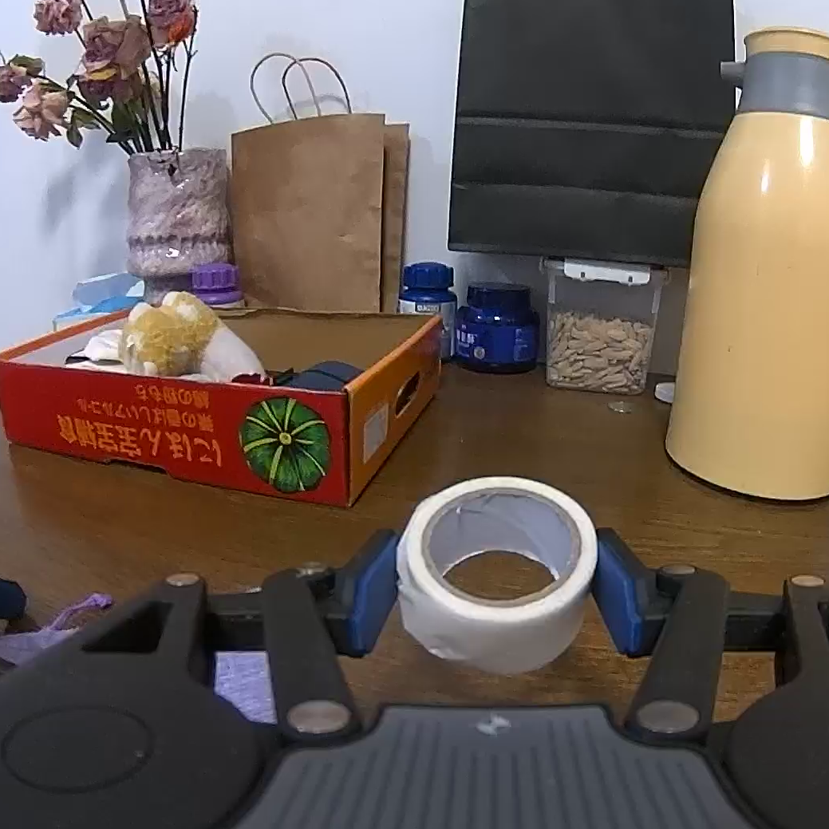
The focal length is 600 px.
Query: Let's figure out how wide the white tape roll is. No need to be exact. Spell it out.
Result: Four centimetres
